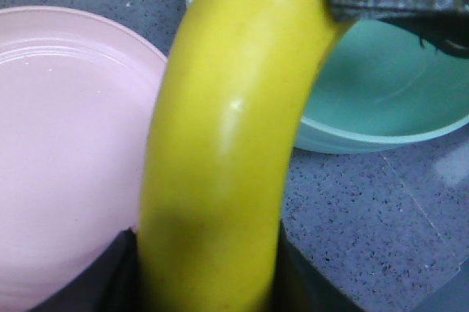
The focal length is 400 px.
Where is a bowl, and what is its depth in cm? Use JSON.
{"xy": [389, 92], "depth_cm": 27.8}
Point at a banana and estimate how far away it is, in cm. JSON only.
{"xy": [247, 58], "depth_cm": 9.1}
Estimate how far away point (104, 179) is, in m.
0.257
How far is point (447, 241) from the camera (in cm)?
28.9
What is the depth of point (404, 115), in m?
0.256
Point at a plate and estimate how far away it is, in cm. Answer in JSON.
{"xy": [54, 84], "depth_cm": 26.9}
